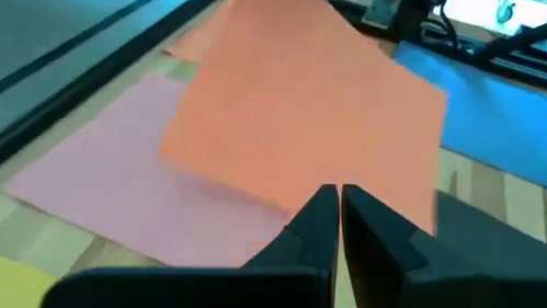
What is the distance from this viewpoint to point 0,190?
37.4cm

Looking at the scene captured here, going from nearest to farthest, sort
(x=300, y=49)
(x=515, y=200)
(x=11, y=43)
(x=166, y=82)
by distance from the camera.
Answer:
(x=300, y=49)
(x=515, y=200)
(x=166, y=82)
(x=11, y=43)

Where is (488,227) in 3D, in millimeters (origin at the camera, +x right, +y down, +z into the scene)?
(246, 84, 388)

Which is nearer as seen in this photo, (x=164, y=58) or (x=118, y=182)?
(x=118, y=182)

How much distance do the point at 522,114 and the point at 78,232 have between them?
24.33 inches

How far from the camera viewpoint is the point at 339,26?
1.146 feet

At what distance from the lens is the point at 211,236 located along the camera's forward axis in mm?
358

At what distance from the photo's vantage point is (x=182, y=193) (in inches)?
15.34

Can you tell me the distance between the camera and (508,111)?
1.740 ft

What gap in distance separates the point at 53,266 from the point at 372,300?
1.119 feet

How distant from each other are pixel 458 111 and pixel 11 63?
2.037 m

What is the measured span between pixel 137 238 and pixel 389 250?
0.328 meters

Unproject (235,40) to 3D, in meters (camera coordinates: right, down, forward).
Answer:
(-0.036, -0.109, 0.339)

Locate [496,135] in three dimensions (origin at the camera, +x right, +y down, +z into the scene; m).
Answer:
(0.325, -0.027, 0.491)

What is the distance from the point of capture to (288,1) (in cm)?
34.1

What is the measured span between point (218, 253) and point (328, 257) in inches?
11.78

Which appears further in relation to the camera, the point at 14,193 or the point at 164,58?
the point at 164,58

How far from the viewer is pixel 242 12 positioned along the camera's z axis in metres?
0.338

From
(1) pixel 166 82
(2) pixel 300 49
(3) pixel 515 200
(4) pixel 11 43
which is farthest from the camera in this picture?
(4) pixel 11 43

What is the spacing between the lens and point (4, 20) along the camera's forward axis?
2.036 metres

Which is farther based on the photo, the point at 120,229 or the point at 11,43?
the point at 11,43

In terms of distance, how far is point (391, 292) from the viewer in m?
0.059

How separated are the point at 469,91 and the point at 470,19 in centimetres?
25.2
